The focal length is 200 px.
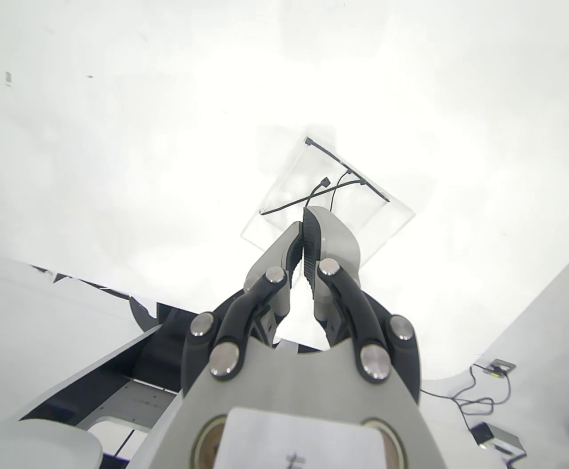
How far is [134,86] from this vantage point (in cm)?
16.4

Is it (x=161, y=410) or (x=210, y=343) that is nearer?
(x=210, y=343)

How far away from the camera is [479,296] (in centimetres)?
20.3

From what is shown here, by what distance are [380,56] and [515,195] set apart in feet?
0.514

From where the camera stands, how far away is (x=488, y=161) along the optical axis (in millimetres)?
157

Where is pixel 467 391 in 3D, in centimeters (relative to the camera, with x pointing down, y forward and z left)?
(99.6, 114.4, -96.3)

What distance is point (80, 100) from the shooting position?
17.2 centimetres

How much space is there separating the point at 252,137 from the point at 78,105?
0.517ft

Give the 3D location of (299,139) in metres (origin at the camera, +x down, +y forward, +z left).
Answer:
(-0.067, 0.166, 0.001)

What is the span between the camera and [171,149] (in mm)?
180

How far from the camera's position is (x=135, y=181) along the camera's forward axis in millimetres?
195

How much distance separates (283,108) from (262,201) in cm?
8.2

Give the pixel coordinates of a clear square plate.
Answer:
(284, 191)

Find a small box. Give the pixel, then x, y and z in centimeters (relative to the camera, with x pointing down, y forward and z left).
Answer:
[498,440], at (135.0, 118.1, -119.9)

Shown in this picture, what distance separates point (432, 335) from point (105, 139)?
1.291 feet

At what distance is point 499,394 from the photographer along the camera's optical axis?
3.700ft

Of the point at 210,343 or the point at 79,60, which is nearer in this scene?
the point at 210,343

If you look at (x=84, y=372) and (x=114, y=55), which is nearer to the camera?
(x=114, y=55)

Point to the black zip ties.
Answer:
(320,149)

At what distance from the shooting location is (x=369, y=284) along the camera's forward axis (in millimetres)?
212
